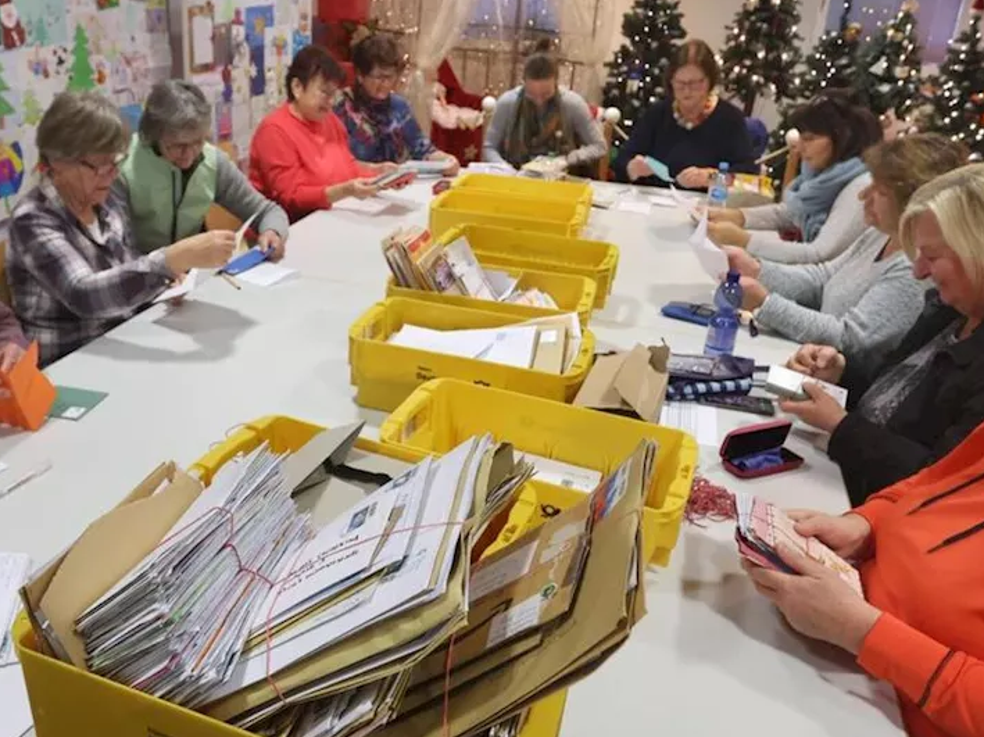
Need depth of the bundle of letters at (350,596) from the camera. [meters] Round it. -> About 0.86 m.
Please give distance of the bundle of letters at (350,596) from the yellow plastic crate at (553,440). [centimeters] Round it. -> About 69 cm.
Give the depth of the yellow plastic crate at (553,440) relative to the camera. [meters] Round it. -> About 1.49 m.
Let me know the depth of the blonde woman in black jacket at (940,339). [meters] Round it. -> About 1.71 m.
